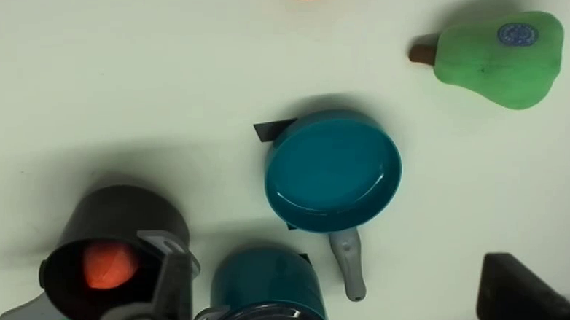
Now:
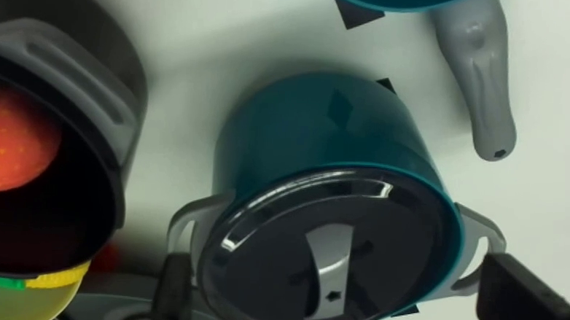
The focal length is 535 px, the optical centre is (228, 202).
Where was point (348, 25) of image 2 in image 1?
[289, 228]
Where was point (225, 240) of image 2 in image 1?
out of view
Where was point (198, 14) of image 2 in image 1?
[218, 214]
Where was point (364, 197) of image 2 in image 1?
[287, 316]
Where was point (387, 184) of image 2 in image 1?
[297, 311]
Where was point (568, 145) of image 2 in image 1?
[395, 296]
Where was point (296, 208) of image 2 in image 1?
[256, 318]
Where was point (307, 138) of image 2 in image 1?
[264, 285]
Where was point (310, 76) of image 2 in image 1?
[267, 250]
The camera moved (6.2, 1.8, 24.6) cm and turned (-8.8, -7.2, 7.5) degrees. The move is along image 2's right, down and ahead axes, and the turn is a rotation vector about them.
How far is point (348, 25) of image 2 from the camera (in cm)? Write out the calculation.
In image 1: (289, 228)
Lens distortion: small
With the camera's turn undone = (289, 228) rotated by (8.8, 7.2, -7.5) degrees = (356, 132)
Parallax in y = 132 − 25 = 107 px
Pixels from centre = 132 − 202 = -70 px
Depth = (focal length × move down − pixels from centre × move ahead) / parallax = (535 × 1.8 − (-70) × 24.6) / 107 = (963 − (-1722)) / 107 = 2685 / 107 = 25.1 cm
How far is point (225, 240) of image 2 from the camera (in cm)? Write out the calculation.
In image 1: out of view, so can't triangulate
Depth ≈ 21.8 cm
